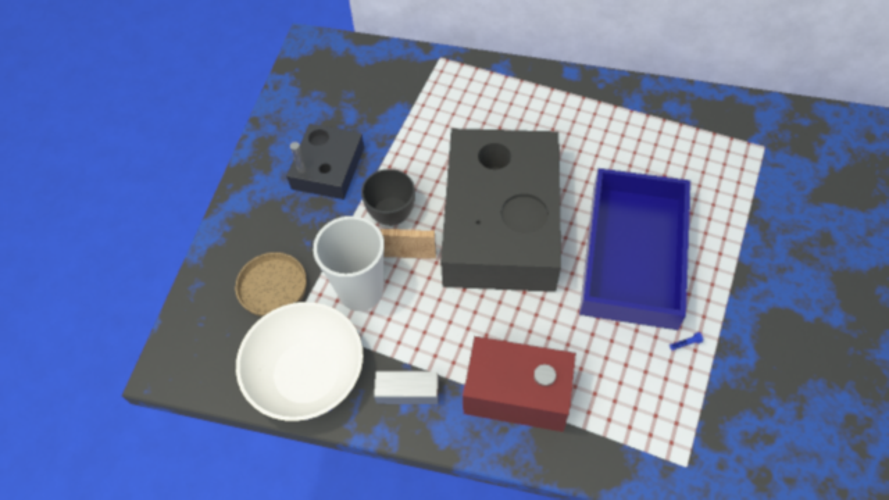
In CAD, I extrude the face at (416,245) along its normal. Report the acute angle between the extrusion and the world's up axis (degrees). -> 90
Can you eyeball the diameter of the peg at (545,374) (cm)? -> 2.0
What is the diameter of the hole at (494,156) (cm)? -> 3.9
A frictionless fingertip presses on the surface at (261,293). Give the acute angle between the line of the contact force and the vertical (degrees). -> 0
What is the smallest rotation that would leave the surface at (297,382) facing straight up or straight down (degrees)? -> 0
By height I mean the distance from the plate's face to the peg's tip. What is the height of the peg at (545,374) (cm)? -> 0.7
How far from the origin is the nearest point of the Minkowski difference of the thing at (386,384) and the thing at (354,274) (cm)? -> 8.0
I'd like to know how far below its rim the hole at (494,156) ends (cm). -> 4.7
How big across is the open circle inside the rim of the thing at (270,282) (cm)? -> 7.5
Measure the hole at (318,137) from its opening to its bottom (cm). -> 1.1
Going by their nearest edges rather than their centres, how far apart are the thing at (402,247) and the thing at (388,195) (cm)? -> 2.3
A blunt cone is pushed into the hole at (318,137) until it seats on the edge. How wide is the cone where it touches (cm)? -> 2.6
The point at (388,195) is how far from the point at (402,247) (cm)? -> 8.8
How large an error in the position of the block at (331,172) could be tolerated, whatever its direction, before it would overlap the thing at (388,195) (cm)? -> 3.1
